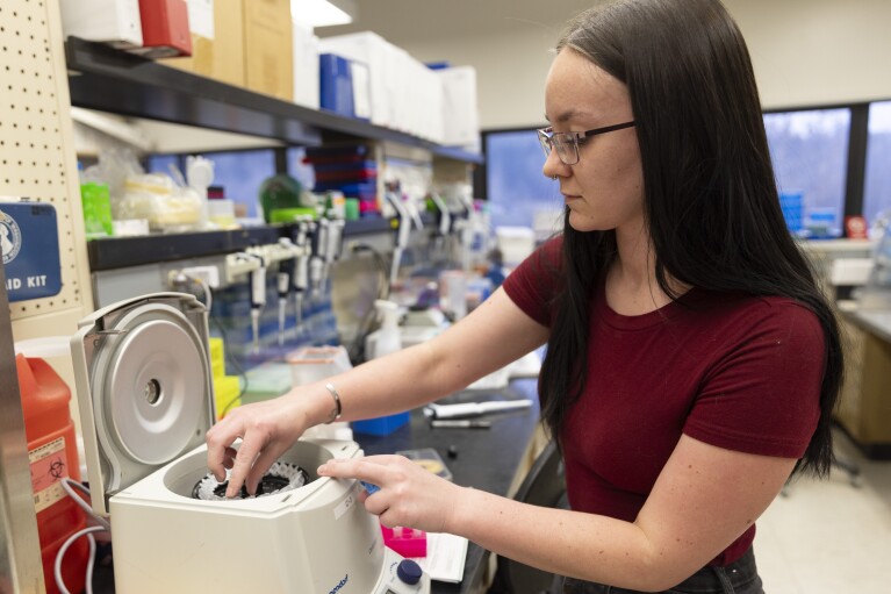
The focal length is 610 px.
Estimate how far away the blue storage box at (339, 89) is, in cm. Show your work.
Edges: (335, 54), (338, 114)
Real span ≈ 20.2 cm
Apparent span = √((338 − 335)² + (114 − 54)²) = 60 px
Distance = focal length × real span ÷ apparent span = 610 × 20.2 ÷ 60 = 205.4 cm
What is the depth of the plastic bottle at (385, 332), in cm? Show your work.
Edges: (382, 299), (381, 357)
Real span ≈ 20.4 cm
Apparent span = √((382 − 381)² + (357 − 299)²) = 58 px
Distance = focal length × real span ÷ apparent span = 610 × 20.4 ÷ 58 = 214.6 cm
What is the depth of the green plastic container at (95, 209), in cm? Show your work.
Edges: (93, 181), (99, 236)
Real span ≈ 10.9 cm
Apparent span = √((99 − 93)² + (236 − 181)²) = 55 px
Distance = focal length × real span ÷ apparent span = 610 × 10.9 ÷ 55 = 120.9 cm
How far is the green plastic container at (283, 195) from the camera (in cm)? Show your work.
Edges: (270, 176), (270, 222)
Real span ≈ 16.6 cm
Apparent span = 222 − 176 = 46 px
Distance = focal length × real span ÷ apparent span = 610 × 16.6 ÷ 46 = 220.1 cm
